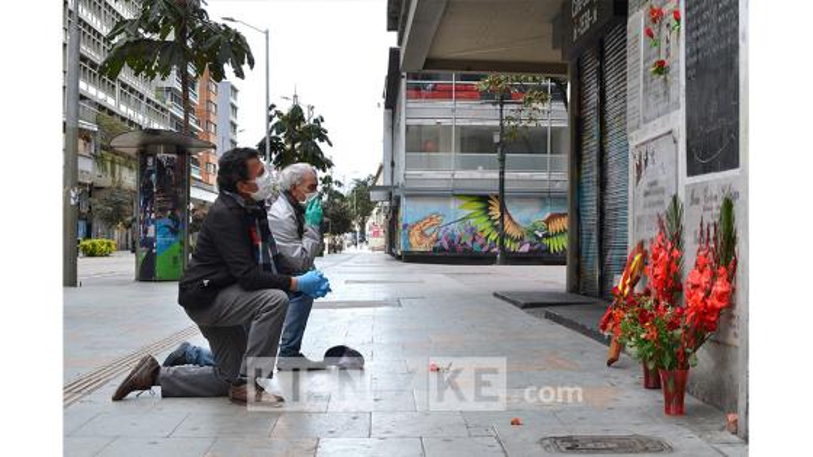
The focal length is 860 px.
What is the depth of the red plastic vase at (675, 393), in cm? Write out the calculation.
Endpoints: (674, 370), (676, 416)
True span ≈ 28.8 cm
Apparent span = √((676 − 674)² + (416 − 370)²) = 46 px
Distance = focal length × true span ÷ apparent span = 860 × 28.8 ÷ 46 = 538.4 cm
